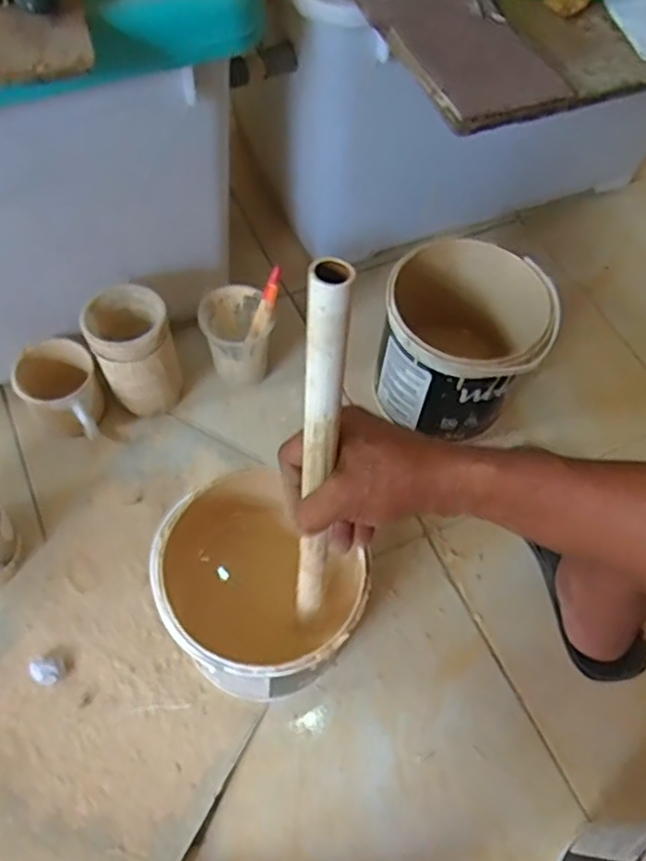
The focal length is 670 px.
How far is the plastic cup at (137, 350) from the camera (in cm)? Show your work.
Edges: (115, 285), (148, 417)
Real size ≈ 16.0 cm
Size in the image = √((148 - 115)² + (417 - 285)²) = 136 px
Distance = focal length × real size / size in the image = 670 × 16.0 / 136 = 78.8 cm
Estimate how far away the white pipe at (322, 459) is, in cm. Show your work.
Edges: (331, 259), (313, 615)
Real size ≈ 24.6 cm
Size in the image = √((331 - 313)² + (615 - 259)²) = 356 px
Distance = focal length × real size / size in the image = 670 × 24.6 / 356 = 46.3 cm
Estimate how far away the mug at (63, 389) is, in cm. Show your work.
Edges: (58, 338), (58, 434)
Real size ≈ 11.5 cm
Size in the image = 434 - 338 = 96 px
Distance = focal length × real size / size in the image = 670 × 11.5 / 96 = 80.3 cm
